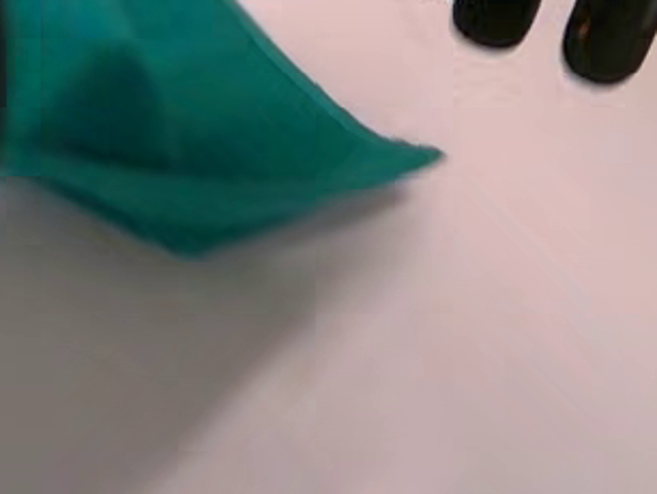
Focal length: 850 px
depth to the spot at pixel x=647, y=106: 0.508 m
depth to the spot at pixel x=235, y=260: 0.313 m
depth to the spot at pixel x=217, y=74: 0.356 m
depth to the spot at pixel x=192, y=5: 0.365 m
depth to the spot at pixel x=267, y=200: 0.334 m
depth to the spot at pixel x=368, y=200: 0.360 m
